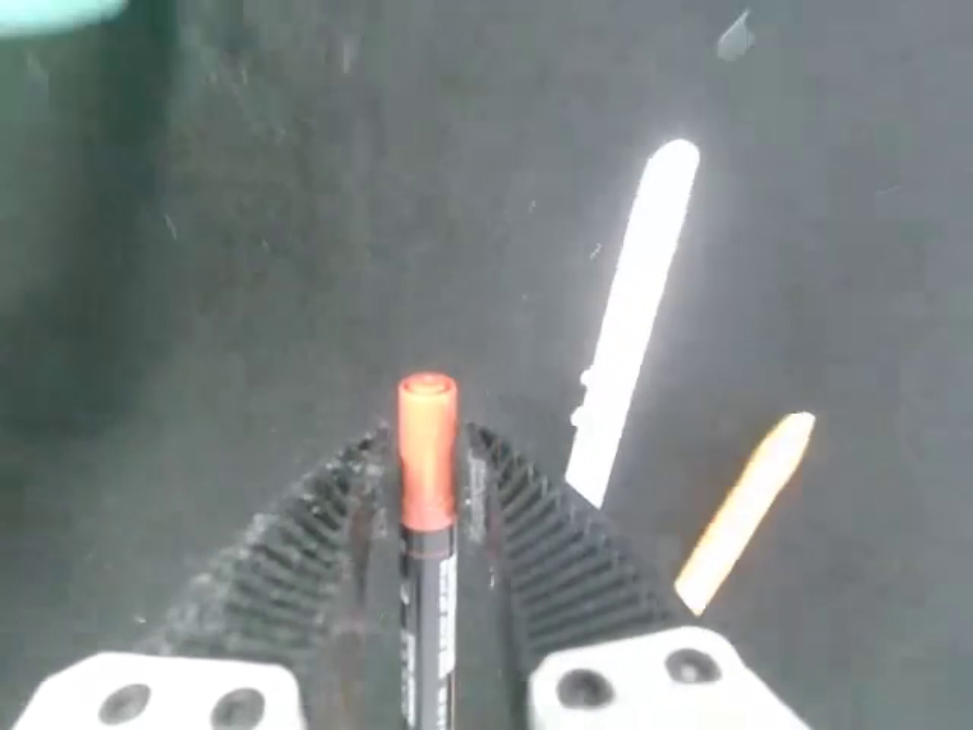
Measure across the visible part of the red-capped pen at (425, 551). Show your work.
Physical span: about 1.0 cm
Edges: (402, 551), (455, 551)
Span in pixels = 455 - 402 = 53 px
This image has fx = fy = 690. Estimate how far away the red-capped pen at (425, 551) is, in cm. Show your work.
Distance = focal length * physical span / span in pixels = 690 * 1.0 / 53 = 13.0 cm
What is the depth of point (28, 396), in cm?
18.6
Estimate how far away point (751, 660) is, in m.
0.236
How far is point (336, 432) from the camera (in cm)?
20.1
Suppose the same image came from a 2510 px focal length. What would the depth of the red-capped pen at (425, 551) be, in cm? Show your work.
Distance = focal length * physical span / span in pixels = 2510 * 1.0 / 53 = 47.4 cm
